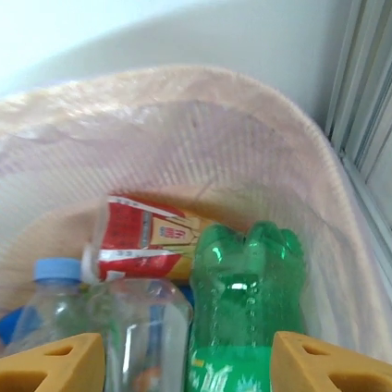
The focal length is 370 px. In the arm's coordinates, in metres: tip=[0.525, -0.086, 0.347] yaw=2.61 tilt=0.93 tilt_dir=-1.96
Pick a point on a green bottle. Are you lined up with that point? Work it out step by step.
Green bottle: at (248, 303)
Where the gripper would land, going straight down: (222, 368)
Gap right in the picture ≈ 0.013 m
Gap up in the picture ≈ 0.029 m
Picture right, in the arm's axes = (cos(yaw), sin(yaw)) = (cos(2.61), sin(2.61)) = (-0.862, 0.507)
Picture up, in the arm's axes = (-sin(yaw), cos(yaw)) = (-0.507, -0.862)
Move = gap right · picture right + gap up · picture up = 0.013 · (-0.862, 0.507) + 0.029 · (-0.507, -0.862) = (-0.026, -0.018) m
Goal = tip + move = (0.525, -0.086) + (-0.026, -0.018) = (0.499, -0.104) m
Length of the move = √((-0.026)² + (-0.018)²) = 0.032 m
Lined up (within 0.02 m)? 0.032 ≥ 0.02, so no
